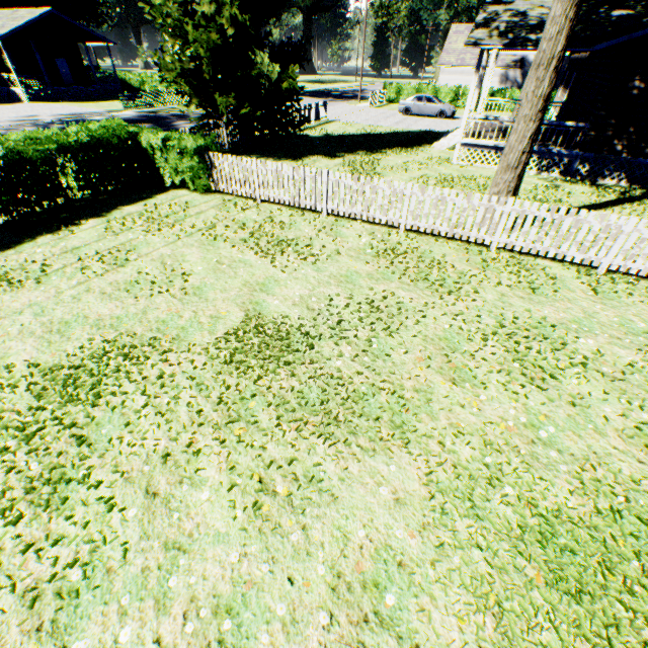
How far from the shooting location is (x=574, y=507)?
3689 millimetres

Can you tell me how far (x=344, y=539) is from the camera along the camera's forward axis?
3.45 metres

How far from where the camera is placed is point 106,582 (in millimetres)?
3123

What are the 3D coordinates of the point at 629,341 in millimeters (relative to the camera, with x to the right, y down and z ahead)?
(5679, 330, 6027)

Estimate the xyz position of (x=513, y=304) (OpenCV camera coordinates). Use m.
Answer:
(4.03, -0.42, 6.88)

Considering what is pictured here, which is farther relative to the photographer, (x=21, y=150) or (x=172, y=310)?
(x=21, y=150)

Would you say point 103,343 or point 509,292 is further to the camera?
point 509,292

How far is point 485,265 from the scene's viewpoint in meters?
8.14

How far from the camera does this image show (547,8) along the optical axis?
45.0ft

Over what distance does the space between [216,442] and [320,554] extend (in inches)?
73.5

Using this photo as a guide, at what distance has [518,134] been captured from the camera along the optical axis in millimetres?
8227

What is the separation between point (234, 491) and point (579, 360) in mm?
5915

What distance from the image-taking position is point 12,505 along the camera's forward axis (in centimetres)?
359

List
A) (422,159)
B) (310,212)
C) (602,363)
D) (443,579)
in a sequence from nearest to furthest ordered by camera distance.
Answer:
1. (443,579)
2. (602,363)
3. (310,212)
4. (422,159)

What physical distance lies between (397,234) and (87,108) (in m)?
33.6

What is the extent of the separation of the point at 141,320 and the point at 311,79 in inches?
3377

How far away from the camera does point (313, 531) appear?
3504 mm

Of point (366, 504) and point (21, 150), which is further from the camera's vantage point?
point (21, 150)

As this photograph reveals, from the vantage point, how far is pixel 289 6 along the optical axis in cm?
7806

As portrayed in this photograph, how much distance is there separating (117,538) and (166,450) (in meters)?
1.00

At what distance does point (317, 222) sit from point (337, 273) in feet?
10.2

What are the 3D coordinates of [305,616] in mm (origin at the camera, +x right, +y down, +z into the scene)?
(-172, 2677, 2969)

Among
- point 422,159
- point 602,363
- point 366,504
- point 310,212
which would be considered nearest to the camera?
point 366,504
